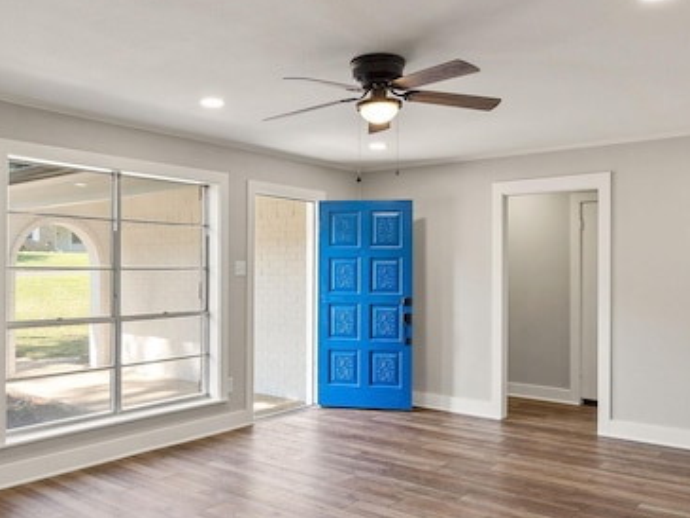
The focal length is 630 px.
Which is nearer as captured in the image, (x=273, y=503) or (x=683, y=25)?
(x=683, y=25)

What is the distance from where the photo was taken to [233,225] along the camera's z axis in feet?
18.1

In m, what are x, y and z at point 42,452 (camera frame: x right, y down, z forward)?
(-2.07, 1.32, 4.10)

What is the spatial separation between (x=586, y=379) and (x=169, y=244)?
466 cm

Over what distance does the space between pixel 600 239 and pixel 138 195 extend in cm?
412

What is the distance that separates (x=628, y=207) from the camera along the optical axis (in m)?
5.62

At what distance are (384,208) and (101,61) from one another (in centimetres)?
371

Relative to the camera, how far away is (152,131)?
16.0 feet

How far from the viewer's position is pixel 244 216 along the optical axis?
18.6 ft

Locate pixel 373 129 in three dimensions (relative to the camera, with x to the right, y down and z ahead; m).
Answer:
(0.15, -0.74, 3.66)

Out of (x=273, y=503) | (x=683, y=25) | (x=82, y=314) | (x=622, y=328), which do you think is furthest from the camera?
(x=622, y=328)

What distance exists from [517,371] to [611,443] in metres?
2.09

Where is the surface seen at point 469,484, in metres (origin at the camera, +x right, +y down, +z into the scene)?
(0.81, 1.49, 4.22)

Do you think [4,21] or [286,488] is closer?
[4,21]

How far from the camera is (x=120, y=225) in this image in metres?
4.70

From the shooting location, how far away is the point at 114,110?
14.2 ft

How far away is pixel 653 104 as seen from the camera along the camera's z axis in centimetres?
454

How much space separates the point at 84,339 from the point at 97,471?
1.05 meters

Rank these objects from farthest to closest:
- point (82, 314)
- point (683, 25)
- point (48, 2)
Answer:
point (82, 314) > point (683, 25) > point (48, 2)

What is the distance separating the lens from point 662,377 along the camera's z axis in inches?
214

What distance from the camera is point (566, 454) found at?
16.6 feet

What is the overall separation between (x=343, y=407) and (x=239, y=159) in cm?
277

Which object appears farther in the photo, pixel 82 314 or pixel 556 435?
pixel 556 435
